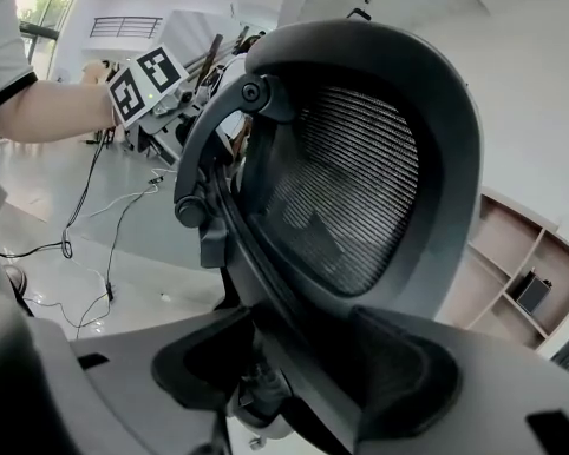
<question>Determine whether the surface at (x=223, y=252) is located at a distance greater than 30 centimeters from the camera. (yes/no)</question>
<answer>No.</answer>
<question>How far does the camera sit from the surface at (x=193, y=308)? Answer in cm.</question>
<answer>Close to 110.6 centimeters.</answer>
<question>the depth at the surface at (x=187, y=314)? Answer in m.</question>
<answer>Somewhere near 1.051 meters.</answer>
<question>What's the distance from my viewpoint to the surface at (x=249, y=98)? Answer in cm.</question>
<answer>Around 14.8 centimeters.</answer>
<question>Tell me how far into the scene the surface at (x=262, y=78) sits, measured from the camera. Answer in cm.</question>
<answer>Its depth is about 14.4 centimeters.</answer>
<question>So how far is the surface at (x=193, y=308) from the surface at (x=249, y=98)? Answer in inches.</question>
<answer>That's roughly 51.7 inches.</answer>
